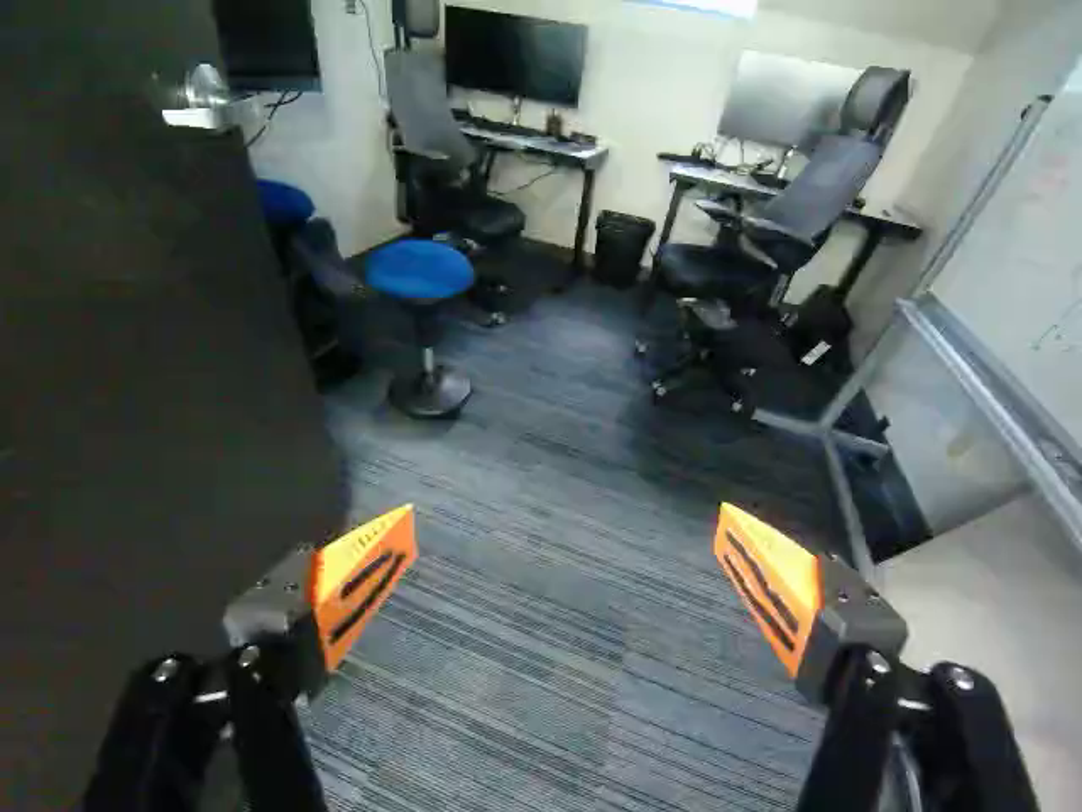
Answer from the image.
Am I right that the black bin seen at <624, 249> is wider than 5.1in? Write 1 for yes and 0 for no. 1
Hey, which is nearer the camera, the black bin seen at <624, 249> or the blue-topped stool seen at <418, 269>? The blue-topped stool.
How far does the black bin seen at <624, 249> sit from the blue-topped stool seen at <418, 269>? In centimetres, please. 168.0cm.
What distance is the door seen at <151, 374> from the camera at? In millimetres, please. 484mm.
